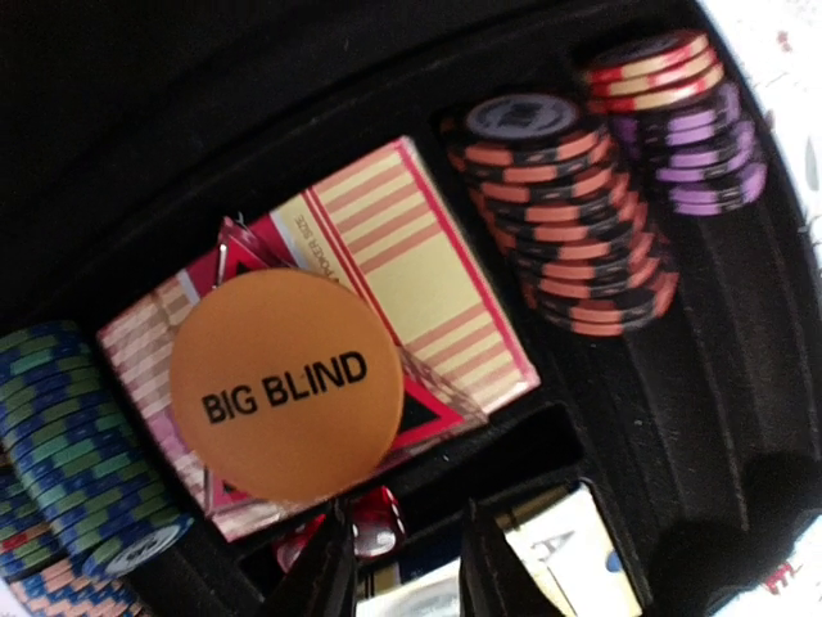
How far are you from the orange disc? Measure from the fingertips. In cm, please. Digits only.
4.7
